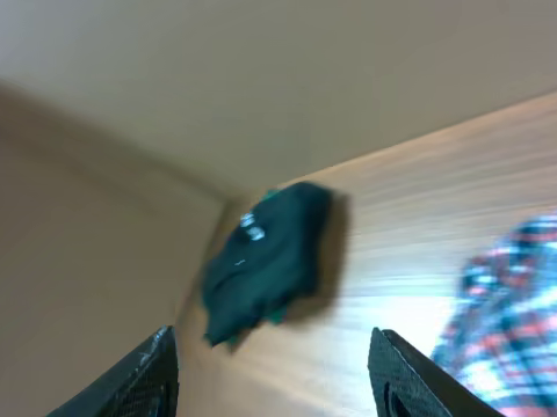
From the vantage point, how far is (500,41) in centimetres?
36.3

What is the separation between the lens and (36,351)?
73.6cm

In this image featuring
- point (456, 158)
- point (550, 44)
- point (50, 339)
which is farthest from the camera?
point (50, 339)

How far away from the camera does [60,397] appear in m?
0.745

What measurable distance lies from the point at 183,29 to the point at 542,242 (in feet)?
1.508

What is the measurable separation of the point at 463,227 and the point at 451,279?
0.060 metres

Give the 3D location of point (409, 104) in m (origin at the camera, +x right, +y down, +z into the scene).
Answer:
(0.168, -0.134, 0.482)

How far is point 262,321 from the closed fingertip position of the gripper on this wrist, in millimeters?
551

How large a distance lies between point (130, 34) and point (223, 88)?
0.144 metres

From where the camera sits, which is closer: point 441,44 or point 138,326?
point 441,44

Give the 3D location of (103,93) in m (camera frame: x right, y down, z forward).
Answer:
(-0.314, -0.208, 0.676)

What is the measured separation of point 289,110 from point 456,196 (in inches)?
10.70

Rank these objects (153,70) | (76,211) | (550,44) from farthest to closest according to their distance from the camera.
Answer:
(76,211), (153,70), (550,44)

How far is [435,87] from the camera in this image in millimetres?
442

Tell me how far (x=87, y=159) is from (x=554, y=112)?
856mm

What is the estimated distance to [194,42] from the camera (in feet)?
1.627

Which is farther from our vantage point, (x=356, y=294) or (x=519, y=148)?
(x=356, y=294)

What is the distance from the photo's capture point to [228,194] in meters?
0.956

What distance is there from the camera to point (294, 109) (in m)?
0.566

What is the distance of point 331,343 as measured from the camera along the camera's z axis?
1.582 ft

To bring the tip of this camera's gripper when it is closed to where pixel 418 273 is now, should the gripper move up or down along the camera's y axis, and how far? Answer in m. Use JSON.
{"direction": "down", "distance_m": 0.040}

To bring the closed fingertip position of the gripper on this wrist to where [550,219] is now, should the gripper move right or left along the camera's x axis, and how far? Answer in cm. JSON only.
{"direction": "right", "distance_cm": 22.5}

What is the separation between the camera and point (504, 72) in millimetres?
393

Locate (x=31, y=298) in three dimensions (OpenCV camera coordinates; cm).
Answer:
(-49.0, 17.9, 74.8)

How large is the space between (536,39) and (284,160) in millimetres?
443

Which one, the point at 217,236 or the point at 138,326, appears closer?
the point at 138,326

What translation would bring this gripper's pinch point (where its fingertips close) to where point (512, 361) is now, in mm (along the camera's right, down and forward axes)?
(130, 52, 113)
